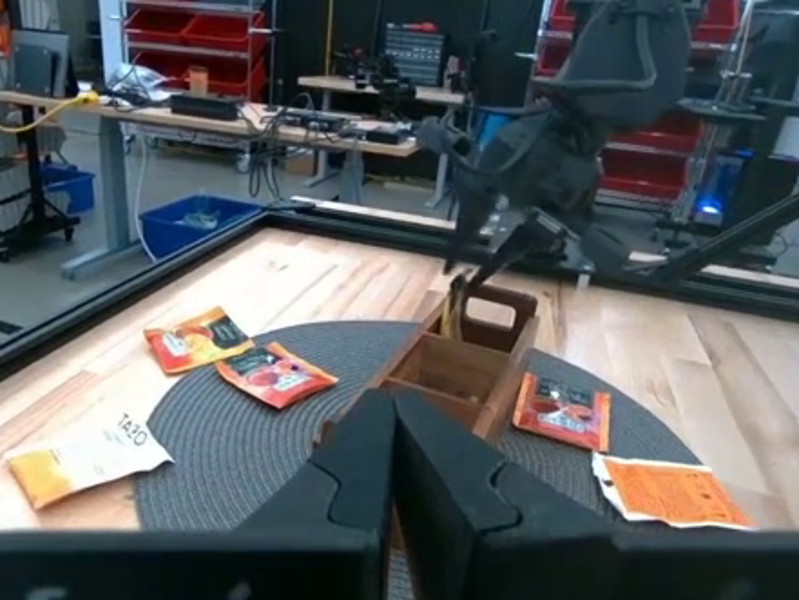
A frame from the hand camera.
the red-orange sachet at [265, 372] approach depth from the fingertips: 310 millimeters
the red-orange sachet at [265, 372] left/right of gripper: Left
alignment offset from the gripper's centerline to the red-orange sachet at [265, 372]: 68 millimeters left; 137 millimeters down
